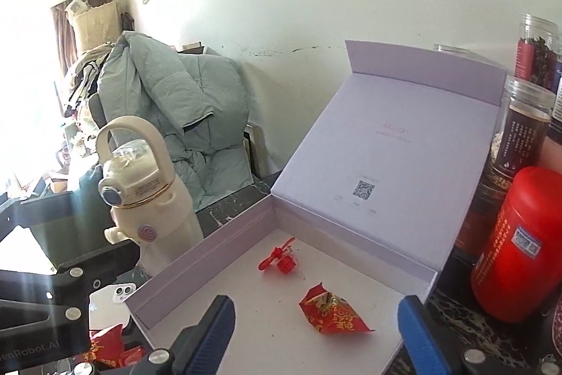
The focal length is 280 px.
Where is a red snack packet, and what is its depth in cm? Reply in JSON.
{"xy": [330, 313], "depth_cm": 25.9}
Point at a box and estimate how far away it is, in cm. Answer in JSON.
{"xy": [373, 195], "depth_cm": 30.4}
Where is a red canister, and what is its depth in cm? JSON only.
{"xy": [545, 224], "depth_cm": 18.3}
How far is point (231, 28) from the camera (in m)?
0.781
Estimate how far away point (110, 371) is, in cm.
6.4
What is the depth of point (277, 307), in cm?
29.5
